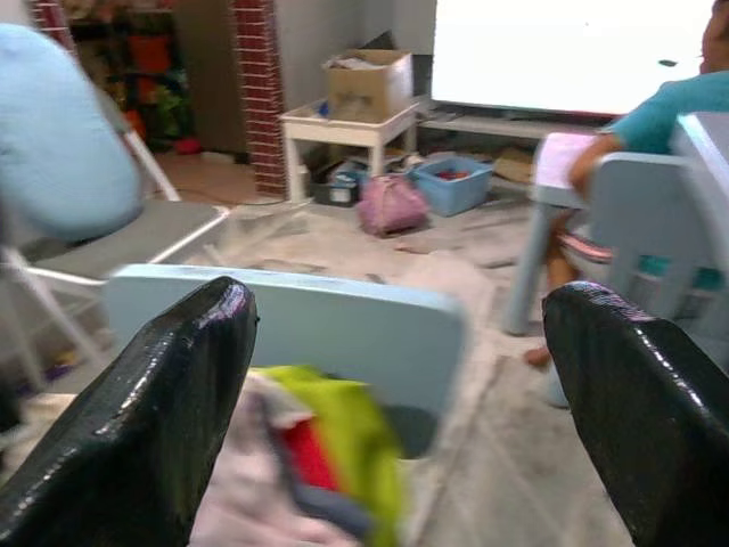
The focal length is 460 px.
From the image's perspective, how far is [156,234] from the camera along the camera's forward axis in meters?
1.040

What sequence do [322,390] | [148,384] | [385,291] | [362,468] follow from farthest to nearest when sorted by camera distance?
[385,291]
[322,390]
[362,468]
[148,384]

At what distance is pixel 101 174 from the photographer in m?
1.047

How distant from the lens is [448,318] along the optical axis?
0.415 m

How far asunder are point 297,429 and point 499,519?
2.458ft

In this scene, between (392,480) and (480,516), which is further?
(480,516)

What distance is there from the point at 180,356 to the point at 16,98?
1.161m

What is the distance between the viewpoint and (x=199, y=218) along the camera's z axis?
1.110 m

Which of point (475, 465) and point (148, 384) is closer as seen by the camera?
point (148, 384)

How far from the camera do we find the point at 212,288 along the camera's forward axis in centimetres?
9.0

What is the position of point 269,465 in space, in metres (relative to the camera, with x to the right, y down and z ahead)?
(-0.062, 0.127, 0.296)

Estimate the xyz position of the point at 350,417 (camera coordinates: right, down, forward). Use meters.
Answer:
(-0.011, 0.113, 0.350)

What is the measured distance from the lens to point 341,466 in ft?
1.057

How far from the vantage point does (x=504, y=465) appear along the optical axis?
39.51 inches

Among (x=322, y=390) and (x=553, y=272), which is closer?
(x=322, y=390)

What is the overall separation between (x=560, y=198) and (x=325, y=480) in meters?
1.011

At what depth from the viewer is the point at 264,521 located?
0.252m

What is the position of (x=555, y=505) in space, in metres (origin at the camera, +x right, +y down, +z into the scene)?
(0.386, 0.479, 0.929)

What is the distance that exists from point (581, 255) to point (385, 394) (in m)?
0.814

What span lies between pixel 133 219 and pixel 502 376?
1.022 meters

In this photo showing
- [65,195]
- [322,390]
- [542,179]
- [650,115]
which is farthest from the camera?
[542,179]

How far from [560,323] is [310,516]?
0.241 m

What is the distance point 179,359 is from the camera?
6.7 cm
